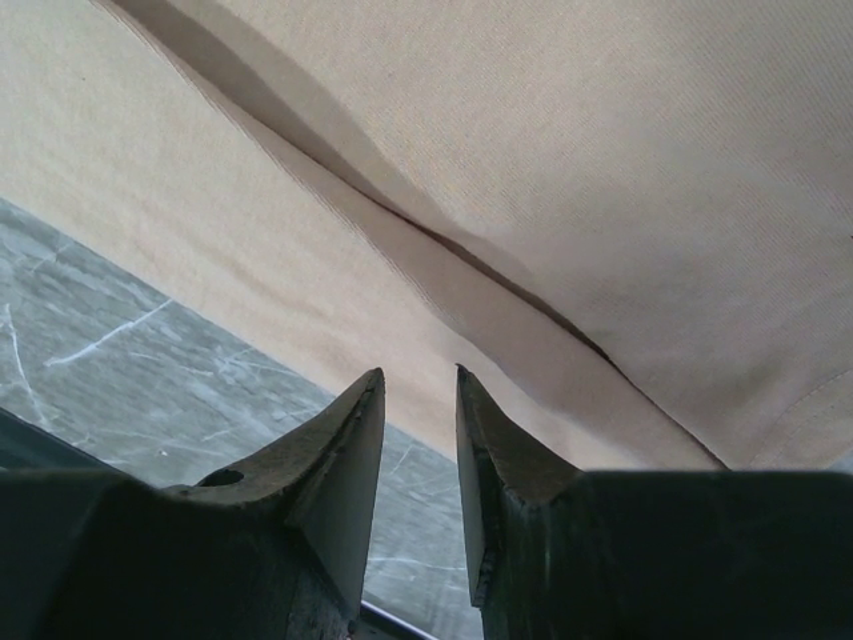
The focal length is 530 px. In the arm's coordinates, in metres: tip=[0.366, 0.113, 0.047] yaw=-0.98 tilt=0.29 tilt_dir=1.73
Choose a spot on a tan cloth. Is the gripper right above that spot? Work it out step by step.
Tan cloth: pixel (641, 159)
Where the gripper would land: (448, 307)
Offset right in the picture ~ 0.047 m
Offset up in the picture ~ 0.059 m
Picture right, in the arm's axes = (cos(yaw), sin(yaw)) = (cos(-0.98), sin(-0.98)) = (0.557, -0.830)
Picture up, in the arm's axes = (-sin(yaw), cos(yaw)) = (0.830, 0.557)
Move = offset right * picture right + offset up * picture up = 0.047 * (0.557, -0.830) + 0.059 * (0.830, 0.557) = (0.075, -0.006) m
Target = tip + move = (0.366, 0.113) + (0.075, -0.006) = (0.441, 0.107) m
Distance to move = sqrt(0.075**2 + (-0.006)**2) = 0.075 m
Lined up (within 0.02 m)? 0.075 >= 0.02, so no
